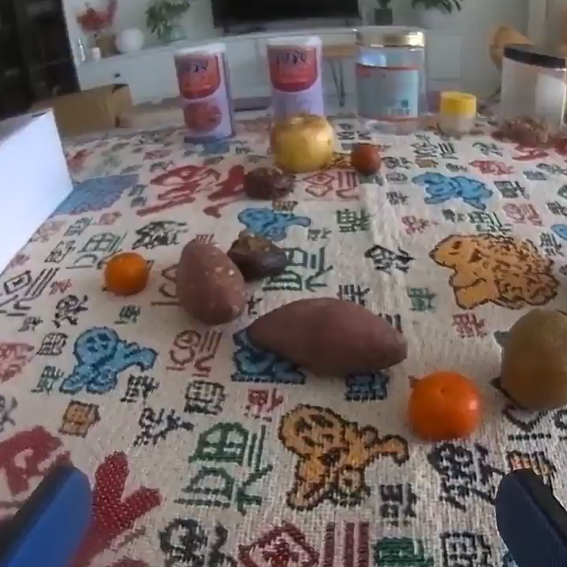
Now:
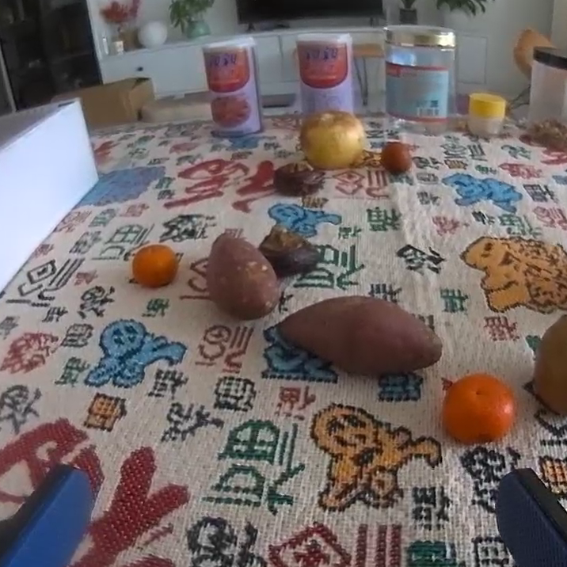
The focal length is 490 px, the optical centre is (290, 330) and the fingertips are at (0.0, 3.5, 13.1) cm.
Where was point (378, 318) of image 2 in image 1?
[342, 320]
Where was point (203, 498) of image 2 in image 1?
[174, 500]
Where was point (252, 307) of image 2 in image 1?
[220, 311]
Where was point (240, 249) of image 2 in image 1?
[208, 254]
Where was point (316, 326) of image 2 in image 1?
[282, 329]
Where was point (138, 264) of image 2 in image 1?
[110, 272]
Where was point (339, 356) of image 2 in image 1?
[305, 358]
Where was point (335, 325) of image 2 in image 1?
[300, 327]
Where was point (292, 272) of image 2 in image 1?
[261, 275]
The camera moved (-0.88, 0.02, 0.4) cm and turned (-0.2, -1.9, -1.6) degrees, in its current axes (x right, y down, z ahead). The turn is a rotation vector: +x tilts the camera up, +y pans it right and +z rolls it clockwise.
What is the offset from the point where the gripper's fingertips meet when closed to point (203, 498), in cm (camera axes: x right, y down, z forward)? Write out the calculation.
Same point in image 1: (174, 500)
Lens distortion: too large to triangulate
Depth ≈ 20.3 cm
Right of the camera ≈ -3.8 cm
Down from the camera ≈ 7.3 cm
Offset = (right, down, depth) − fingertips = (-3.8, 7.3, 20.3) − (0.0, 3.5, 13.1) = (-3.8, 3.8, 7.2) cm
Between the fingers? no
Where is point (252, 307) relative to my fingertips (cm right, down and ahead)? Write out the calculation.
Same point in image 1: (220, 311)
Lens distortion: small
With the camera's turn undone = (220, 311) rotated by (0.2, 1.9, 1.6) degrees = (237, 308)
Parallax in x = 237 − 252 = -15 px
Pixels from centre = 237 − 290 = -53 px
Depth = (focal length × move right − pixels from centre × move ahead) ÷ parallax = (490 × (-0.88) − (-53) × 0.4) ÷ (-15) = (-431.2 − (-21.2)) ÷ (-15) = -410 ÷ (-15) = 27.3 cm
Right of the camera = (x − centre x) × depth ÷ focal length = (252 − 290) × 27.3 ÷ 490 = -2.1 cm
Down from the camera = (y − centre y) × depth ÷ focal length = (307 − 330) × 27.3 ÷ 490 = -1.3 cm
Offset = (right, down, depth) − fingertips = (-2.1, -1.3, 27.3) − (0.0, 3.5, 13.1) = (-2.1, -4.8, 14.2) cm
Between the fingers? no
